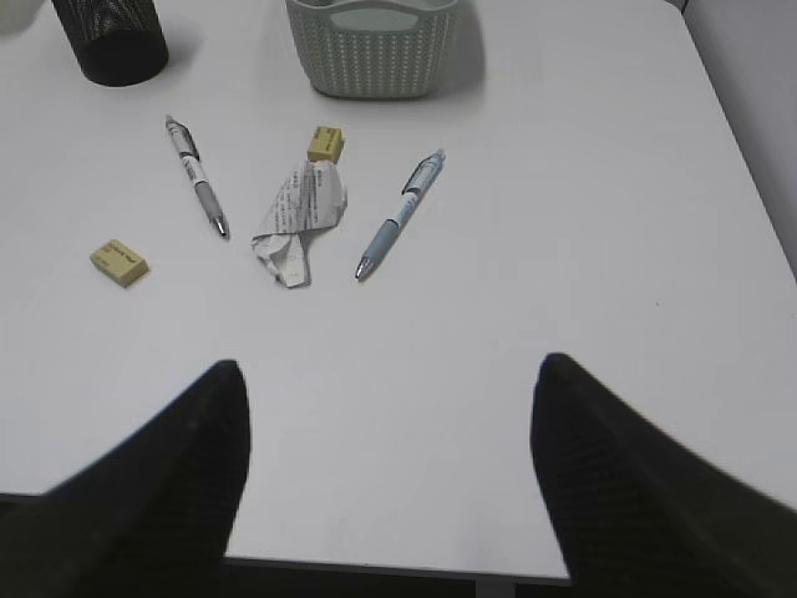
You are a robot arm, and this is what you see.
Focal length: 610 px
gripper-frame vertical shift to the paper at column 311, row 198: Down: 2.2 inches.
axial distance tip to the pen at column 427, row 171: 14.3 inches.
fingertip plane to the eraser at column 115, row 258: 11.1 inches.
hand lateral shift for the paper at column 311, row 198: Left: 2.1 inches.
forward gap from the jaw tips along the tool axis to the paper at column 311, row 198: 12.4 inches.
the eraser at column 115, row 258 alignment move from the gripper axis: Left: 7.1 inches, then down: 3.4 inches.
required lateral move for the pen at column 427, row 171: Right.
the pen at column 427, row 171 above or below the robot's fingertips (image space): Above.
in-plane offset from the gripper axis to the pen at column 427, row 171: Right: 1.3 inches, then down: 1.9 inches.
